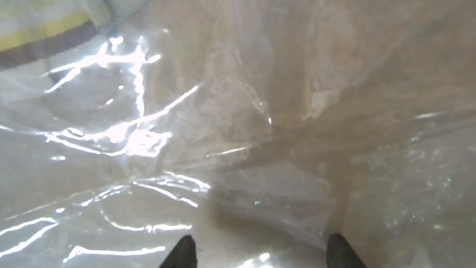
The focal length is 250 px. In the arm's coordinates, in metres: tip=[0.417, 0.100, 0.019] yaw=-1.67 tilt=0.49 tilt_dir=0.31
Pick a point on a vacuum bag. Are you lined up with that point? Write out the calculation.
Vacuum bag: at (253, 114)
Spot straight below the gripper: (265, 239)
Gap right in the picture: about -0.005 m
Gap up in the picture: about 0.047 m
Picture right, in the arm's axes = (cos(yaw), sin(yaw)) = (cos(-1.67), sin(-1.67)) = (-0.099, -0.995)
Picture up, in the arm's axes = (-sin(yaw), cos(yaw)) = (0.995, -0.099)
Move = gap right * picture right + gap up * picture up = -0.005 * (-0.099, -0.995) + 0.047 * (0.995, -0.099) = (0.047, 0.000) m
Goal = tip + move = (0.417, 0.100) + (0.047, 0.000) = (0.464, 0.100) m
Length of the move = sqrt(0.047^2 + 0.000^2) = 0.047 m
Lined up (within 0.02 m)? 0.047 >= 0.02, so no
